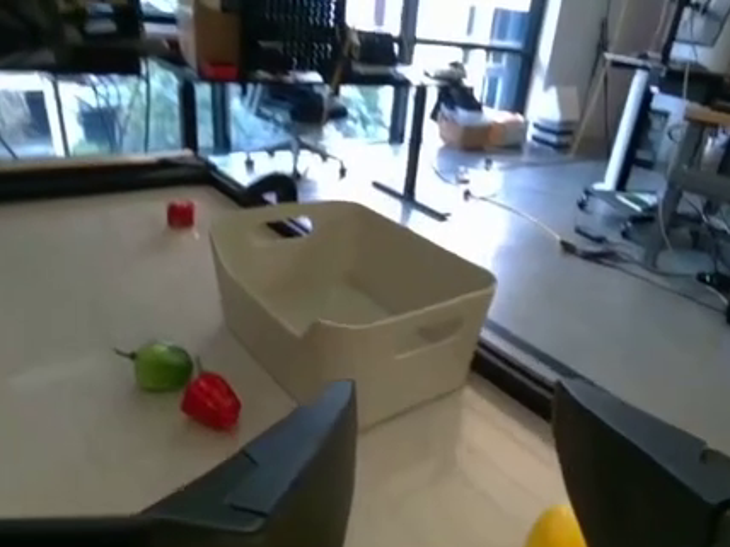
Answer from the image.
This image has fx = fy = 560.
Does the red pepper at (x=210, y=403) need a smaller clear spot on the shelf than the white basket at (x=355, y=304) before the robot sets it down? Answer: yes
If a lid made to fit the white basket at (x=355, y=304) were put over the red pepper at (x=210, y=403), would it be too small? Answer: no
